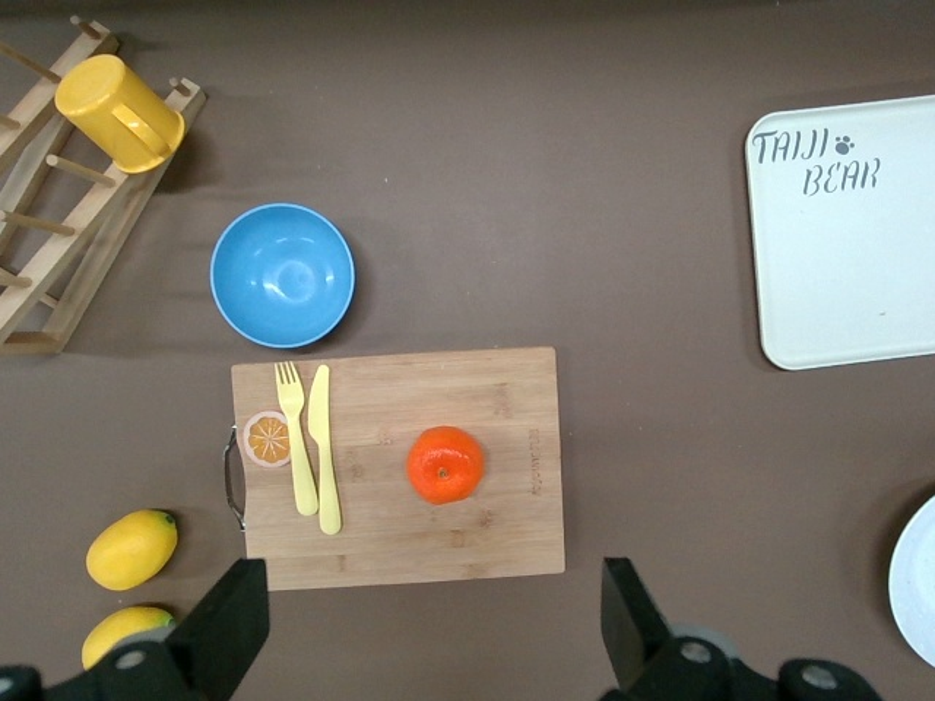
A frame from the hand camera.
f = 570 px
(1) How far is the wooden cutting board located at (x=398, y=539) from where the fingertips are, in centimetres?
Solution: about 44.2 centimetres
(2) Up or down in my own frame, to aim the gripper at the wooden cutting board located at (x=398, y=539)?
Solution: down
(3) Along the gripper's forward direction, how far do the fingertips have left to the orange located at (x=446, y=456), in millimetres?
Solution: about 351 millimetres
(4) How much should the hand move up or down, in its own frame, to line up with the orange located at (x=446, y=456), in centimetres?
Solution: 6.0 centimetres down
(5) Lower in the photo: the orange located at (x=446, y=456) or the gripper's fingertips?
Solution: the gripper's fingertips
